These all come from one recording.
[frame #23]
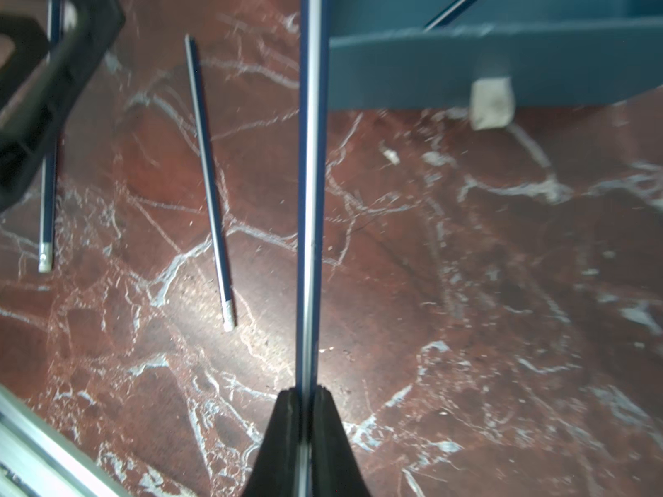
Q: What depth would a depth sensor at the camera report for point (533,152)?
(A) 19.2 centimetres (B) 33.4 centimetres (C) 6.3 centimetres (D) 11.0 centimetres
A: A
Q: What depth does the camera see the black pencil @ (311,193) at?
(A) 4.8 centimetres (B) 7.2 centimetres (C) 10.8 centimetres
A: B
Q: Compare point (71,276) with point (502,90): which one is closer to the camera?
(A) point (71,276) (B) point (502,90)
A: B
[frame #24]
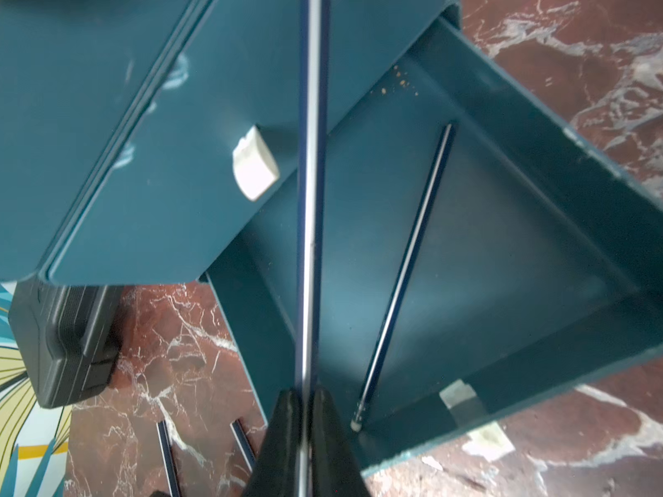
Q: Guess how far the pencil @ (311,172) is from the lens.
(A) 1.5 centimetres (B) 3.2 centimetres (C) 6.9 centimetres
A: C
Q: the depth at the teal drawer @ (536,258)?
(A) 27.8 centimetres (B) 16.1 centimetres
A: B
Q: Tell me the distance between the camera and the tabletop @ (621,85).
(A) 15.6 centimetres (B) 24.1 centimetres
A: A
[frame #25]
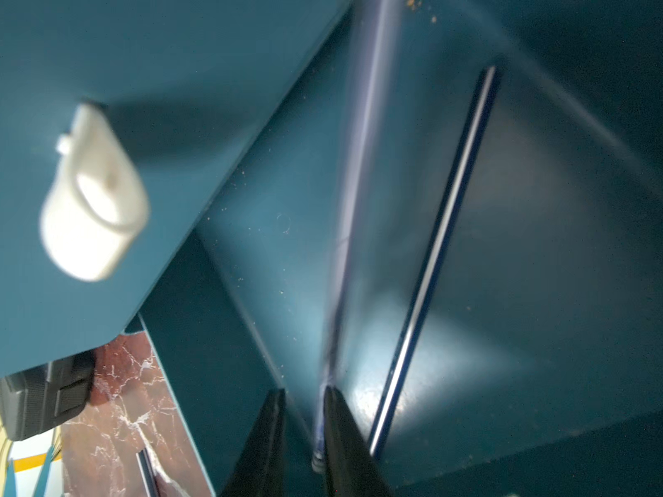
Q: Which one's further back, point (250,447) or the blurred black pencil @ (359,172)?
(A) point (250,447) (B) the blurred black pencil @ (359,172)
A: B
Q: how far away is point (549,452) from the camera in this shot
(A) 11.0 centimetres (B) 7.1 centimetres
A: A
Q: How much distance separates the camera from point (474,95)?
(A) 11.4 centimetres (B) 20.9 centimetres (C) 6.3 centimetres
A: A
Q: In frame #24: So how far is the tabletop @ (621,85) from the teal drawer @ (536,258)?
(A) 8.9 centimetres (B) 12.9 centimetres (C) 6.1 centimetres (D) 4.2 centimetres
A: A
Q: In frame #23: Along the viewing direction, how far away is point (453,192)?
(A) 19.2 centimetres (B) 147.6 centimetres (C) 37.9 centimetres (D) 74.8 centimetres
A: A
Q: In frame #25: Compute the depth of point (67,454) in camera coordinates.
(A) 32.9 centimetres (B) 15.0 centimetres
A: A
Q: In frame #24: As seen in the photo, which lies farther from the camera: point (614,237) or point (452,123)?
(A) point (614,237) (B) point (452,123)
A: B
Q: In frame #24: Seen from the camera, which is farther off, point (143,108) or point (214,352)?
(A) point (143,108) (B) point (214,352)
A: B
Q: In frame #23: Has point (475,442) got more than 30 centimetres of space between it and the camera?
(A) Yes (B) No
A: B
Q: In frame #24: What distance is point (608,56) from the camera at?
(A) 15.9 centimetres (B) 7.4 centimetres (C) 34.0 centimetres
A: A
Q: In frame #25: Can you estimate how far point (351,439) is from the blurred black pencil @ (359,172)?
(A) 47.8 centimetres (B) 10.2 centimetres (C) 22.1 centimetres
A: B
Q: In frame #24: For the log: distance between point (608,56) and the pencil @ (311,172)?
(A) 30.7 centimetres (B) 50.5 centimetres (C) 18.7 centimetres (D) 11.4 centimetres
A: C
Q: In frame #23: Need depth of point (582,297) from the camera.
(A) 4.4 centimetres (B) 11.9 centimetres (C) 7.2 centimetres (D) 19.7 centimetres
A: D
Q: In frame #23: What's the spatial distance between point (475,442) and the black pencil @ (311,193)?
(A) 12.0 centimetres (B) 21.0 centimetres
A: B
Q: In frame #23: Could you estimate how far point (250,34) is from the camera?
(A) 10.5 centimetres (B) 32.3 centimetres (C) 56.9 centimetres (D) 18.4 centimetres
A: D
